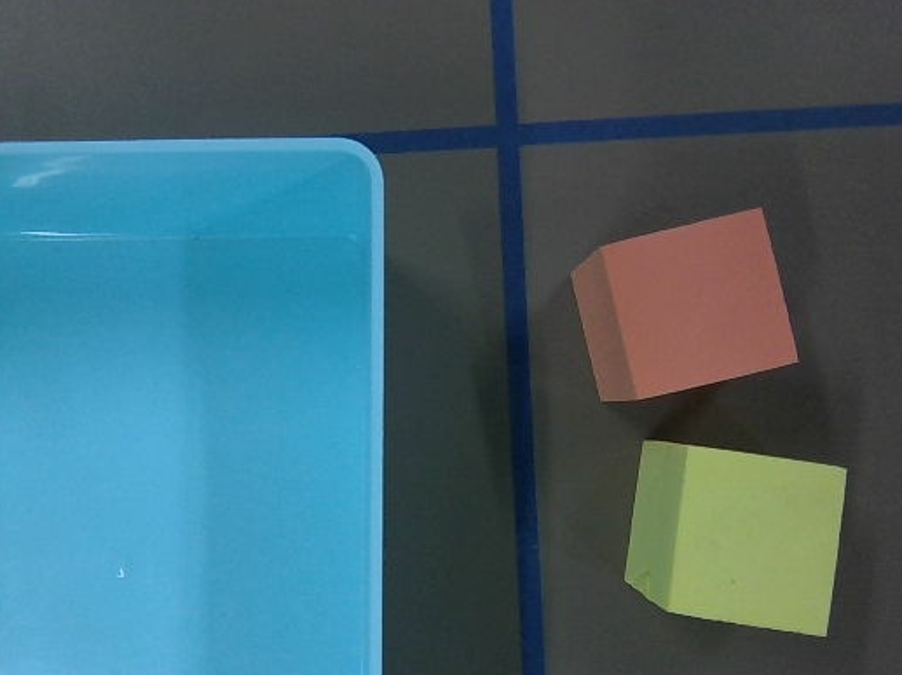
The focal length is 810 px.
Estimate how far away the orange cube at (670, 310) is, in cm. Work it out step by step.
Physical span ~ 7.7 cm
Edge pixels: (585, 331), (780, 284)
Span in the image = sqrt((780 - 585)**2 + (331 - 284)**2) = 201 px
Depth = focal length * physical span / span in the image = 810 * 7.7 / 201 = 31.0 cm
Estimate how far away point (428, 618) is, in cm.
36.5
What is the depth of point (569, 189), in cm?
36.4
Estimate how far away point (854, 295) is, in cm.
35.9
